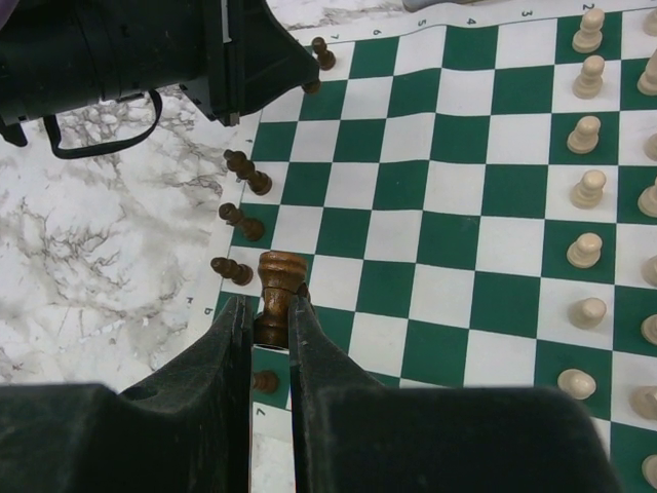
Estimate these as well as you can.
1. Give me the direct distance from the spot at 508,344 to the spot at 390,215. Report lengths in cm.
Roughly 11.2 centimetres.
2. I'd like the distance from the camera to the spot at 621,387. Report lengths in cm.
It's roughly 25.1 centimetres from the lens.
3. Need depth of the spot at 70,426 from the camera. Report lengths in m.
Depth: 0.030 metres.
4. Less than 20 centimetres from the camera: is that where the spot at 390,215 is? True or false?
false
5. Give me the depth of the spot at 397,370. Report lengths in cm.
28.7 centimetres.
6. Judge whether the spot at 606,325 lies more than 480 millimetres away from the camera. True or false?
false
